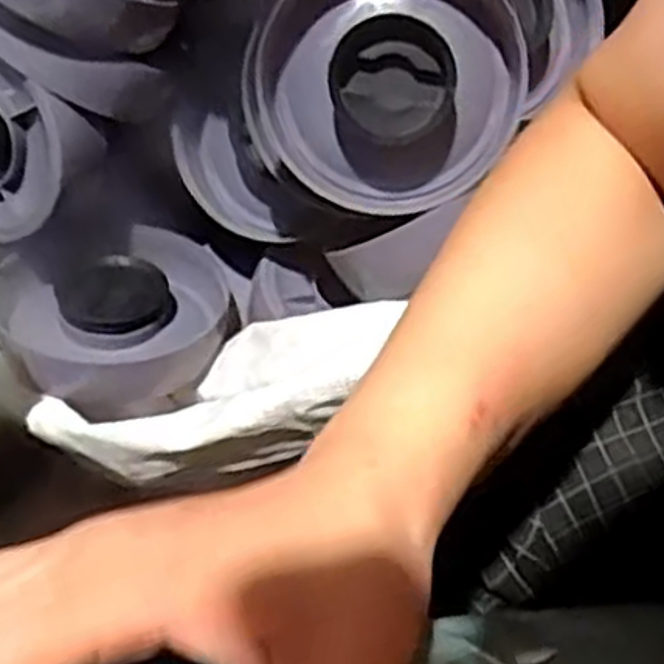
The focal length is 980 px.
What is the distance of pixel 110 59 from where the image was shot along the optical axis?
0.635 meters

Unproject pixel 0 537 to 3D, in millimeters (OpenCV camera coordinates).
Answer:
(-206, 128, 635)

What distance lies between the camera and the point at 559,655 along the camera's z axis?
370mm

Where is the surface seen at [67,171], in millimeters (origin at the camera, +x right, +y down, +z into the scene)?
(-176, -108, 663)

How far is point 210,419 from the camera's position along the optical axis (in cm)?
61.1

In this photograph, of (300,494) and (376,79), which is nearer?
(300,494)

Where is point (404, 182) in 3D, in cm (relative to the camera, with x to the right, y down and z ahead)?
(4.7, -9.6, 62.3)

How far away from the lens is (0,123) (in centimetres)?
67.2

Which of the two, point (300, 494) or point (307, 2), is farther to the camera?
point (307, 2)

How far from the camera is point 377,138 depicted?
0.601 metres

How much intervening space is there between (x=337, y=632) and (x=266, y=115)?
0.435m

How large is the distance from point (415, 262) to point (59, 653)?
412mm

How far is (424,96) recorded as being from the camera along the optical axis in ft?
1.961

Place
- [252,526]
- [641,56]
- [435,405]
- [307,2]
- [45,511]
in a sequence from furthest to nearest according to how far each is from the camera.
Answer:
[45,511] > [307,2] > [641,56] > [435,405] > [252,526]

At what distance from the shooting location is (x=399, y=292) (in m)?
0.621

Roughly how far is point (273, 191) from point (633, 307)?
37.4 cm

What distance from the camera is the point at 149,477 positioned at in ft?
2.098

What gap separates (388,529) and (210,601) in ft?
0.175

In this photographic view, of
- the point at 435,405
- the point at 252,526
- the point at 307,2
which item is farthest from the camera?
the point at 307,2

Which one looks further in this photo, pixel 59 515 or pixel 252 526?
pixel 59 515

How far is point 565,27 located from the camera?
715 millimetres

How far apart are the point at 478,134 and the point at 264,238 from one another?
0.174 meters

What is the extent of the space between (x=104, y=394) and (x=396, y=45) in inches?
11.48
